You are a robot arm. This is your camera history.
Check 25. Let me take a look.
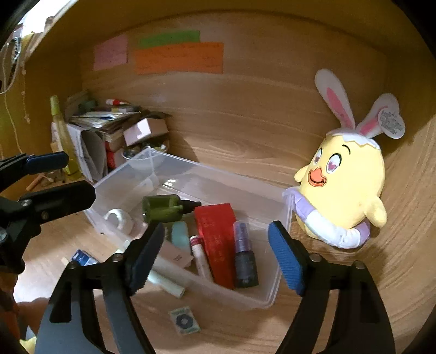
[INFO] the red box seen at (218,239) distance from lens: 21.4 cm.
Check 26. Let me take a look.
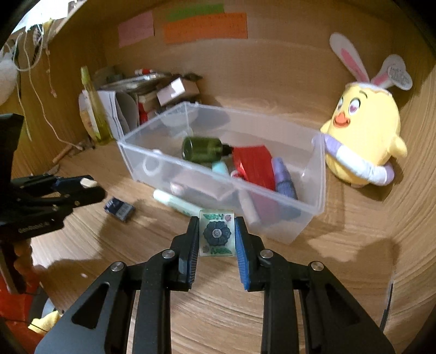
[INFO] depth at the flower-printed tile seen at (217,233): 11.1 cm.
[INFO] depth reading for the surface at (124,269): 6.1 cm.
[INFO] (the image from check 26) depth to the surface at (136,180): 25.7 cm.
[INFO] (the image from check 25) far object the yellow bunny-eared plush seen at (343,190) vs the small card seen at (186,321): The yellow bunny-eared plush.
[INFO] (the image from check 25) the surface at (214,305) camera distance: 16.0 cm.
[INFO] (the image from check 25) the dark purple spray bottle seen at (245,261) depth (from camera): 18.0 cm.
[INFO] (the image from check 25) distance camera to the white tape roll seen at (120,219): 19.9 cm.
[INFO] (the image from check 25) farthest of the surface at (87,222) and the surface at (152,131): The surface at (152,131).
